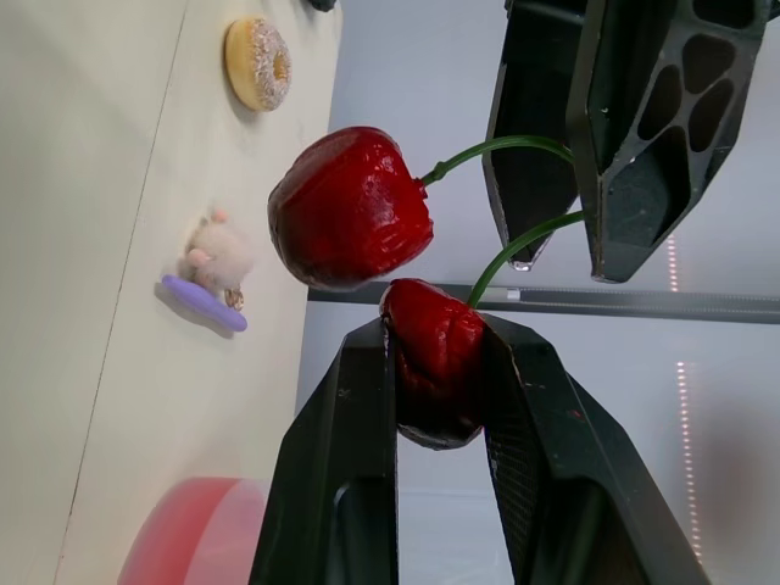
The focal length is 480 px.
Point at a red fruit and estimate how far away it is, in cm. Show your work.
Location: (347, 212)
Endpoints: (278, 252), (409, 173)
Apparent size = sqrt((409 - 278)**2 + (252 - 173)**2) = 153 px
Real size ~ 2.9 cm
Depth = focal length * real size / apparent size = 480 * 2.9 / 153 = 9.1 cm
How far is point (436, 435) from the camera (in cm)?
8.5
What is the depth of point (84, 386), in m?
0.25
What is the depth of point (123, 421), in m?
0.28
